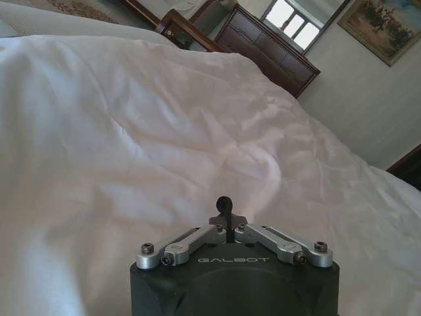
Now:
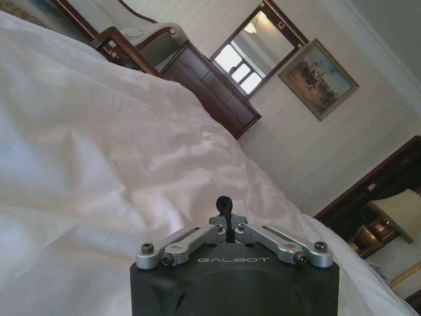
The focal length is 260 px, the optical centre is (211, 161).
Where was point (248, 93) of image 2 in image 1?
[304, 48]
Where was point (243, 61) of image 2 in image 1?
[296, 12]
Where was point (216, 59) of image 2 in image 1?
[267, 17]
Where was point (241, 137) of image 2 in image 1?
[300, 96]
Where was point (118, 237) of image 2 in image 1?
[242, 167]
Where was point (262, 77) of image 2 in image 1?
[319, 27]
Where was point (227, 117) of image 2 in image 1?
[284, 77]
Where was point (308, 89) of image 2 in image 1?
[374, 32]
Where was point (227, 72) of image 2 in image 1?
[280, 28]
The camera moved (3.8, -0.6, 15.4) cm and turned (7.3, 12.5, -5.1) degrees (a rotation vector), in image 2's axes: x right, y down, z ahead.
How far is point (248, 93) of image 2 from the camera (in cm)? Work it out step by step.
In image 1: (304, 48)
Lens distortion: small
Corrected for the turn = (304, 48) rotated by (-7.3, -12.5, 5.1) degrees = (248, 96)
Shift in y = 96 - 93 = 3 px, too small to triangulate
Depth by eye ≈ 326.2 cm
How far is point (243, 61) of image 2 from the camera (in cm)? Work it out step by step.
In image 1: (296, 12)
Lens distortion: small
Corrected for the turn = (296, 12) rotated by (-7.3, -12.5, 5.1) degrees = (243, 64)
Shift in y = 64 - 61 = 3 px, too small to triangulate
Depth by eye ≈ 319.1 cm
